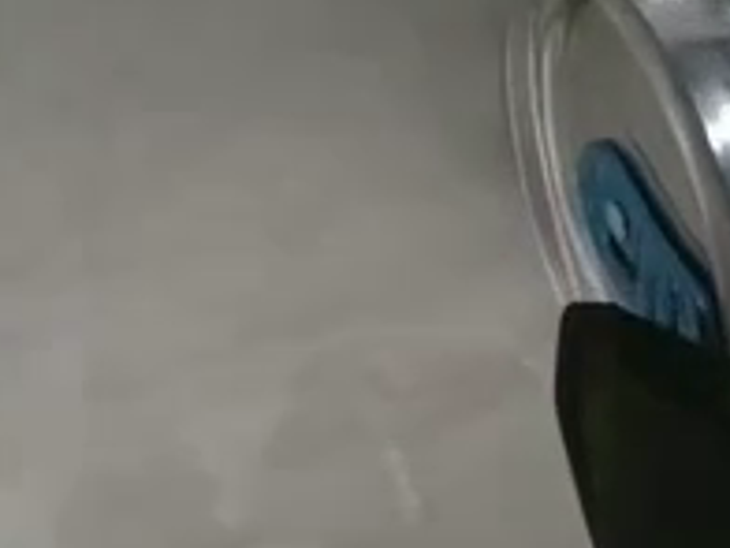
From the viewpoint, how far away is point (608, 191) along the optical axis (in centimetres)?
12.6

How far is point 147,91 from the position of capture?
5.19 inches

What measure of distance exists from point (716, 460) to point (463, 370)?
0.080 m

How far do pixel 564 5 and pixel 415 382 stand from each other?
0.196 feet

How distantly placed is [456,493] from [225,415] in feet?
0.124

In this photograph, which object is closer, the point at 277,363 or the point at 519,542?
the point at 277,363

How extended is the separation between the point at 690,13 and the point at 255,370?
75mm

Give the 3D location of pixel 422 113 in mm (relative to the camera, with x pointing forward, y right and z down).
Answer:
(142, 6, -19)

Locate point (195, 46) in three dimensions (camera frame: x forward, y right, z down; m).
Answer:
(0.130, -0.019, -0.025)

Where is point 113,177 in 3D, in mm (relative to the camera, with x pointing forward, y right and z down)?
(137, -29, -11)

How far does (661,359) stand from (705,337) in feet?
0.057

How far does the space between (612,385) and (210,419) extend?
73 mm

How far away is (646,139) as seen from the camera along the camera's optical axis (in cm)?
11.3

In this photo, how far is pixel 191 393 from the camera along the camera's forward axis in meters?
0.158

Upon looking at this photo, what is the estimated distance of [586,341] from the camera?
106mm

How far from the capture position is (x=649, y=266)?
0.395ft

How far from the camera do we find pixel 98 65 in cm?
12.9

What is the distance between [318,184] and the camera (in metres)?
0.144

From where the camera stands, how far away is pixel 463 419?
0.172m
